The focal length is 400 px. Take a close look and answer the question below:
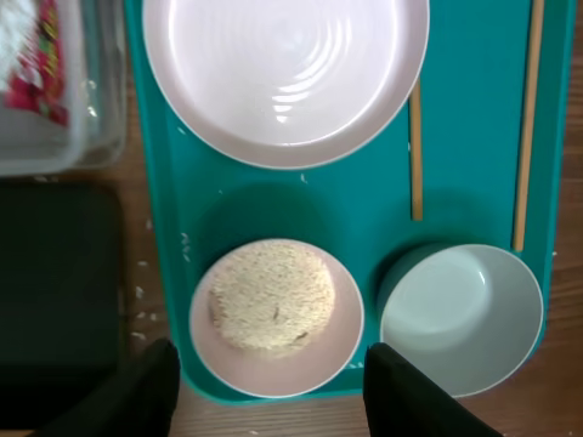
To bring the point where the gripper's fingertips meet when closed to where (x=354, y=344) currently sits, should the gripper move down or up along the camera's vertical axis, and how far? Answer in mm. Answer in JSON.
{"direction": "down", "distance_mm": 55}

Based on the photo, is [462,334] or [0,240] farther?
[462,334]

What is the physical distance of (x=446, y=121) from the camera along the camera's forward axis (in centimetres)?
30.2

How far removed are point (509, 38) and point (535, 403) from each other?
318 millimetres

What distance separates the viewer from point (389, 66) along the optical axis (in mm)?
281

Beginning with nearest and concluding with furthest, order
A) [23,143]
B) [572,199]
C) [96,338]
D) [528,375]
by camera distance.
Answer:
[23,143], [96,338], [572,199], [528,375]

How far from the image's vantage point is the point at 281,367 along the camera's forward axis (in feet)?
0.994

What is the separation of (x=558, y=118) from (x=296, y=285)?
0.229 m

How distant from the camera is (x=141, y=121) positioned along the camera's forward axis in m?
0.269

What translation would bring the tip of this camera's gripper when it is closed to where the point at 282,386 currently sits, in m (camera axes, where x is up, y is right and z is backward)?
(-0.090, -0.001, -0.195)

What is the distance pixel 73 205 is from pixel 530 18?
1.187ft

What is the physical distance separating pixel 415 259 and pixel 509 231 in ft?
0.320

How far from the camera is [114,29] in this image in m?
0.256

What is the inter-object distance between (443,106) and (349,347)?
7.55 inches

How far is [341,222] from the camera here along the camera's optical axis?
0.310 m

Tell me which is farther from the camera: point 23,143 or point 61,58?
point 23,143

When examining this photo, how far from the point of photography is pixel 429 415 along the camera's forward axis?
0.062 metres

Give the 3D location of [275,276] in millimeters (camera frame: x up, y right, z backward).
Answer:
(-44, -13, -301)

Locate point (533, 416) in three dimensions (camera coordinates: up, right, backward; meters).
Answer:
(-0.184, 0.224, -0.372)

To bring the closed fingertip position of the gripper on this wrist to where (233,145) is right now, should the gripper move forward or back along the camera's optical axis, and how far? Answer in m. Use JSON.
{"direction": "forward", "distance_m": 0.181}

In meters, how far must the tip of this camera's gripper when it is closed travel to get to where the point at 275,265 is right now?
0.205

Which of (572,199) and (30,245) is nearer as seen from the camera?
(30,245)

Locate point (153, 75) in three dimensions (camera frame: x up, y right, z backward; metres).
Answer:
(0.099, -0.096, -0.269)

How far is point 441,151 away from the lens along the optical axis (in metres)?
0.306

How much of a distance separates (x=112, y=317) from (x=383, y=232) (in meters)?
0.223

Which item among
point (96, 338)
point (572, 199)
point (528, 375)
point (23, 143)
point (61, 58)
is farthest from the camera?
point (528, 375)

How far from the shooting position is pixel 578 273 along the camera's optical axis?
34.5 centimetres
